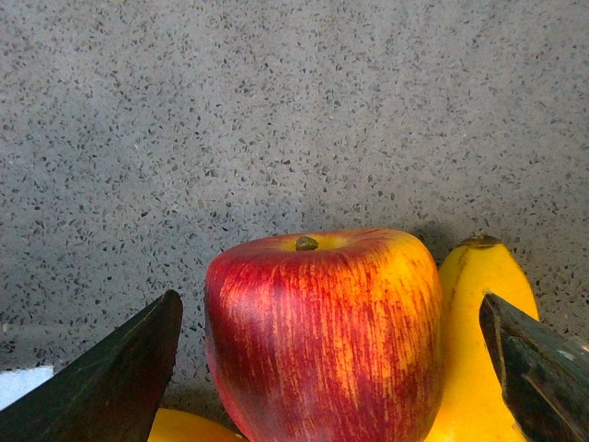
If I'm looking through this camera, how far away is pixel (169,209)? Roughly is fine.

About 16 cm.

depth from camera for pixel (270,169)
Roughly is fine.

Somewhere near 17 cm.

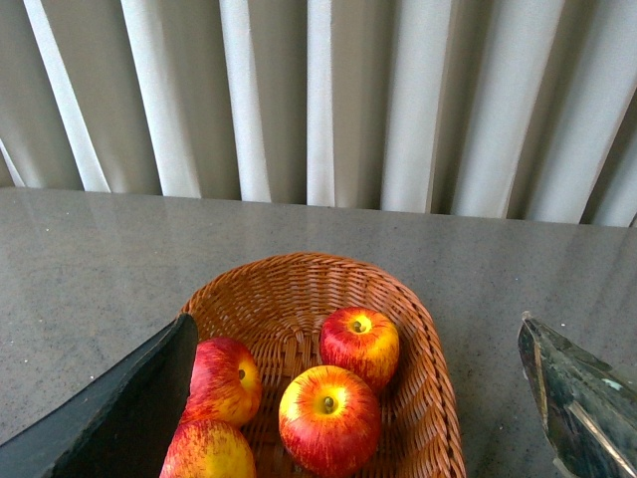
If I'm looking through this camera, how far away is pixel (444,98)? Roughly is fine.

About 58 cm.

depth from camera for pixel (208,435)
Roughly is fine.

Somewhere near 23 cm.

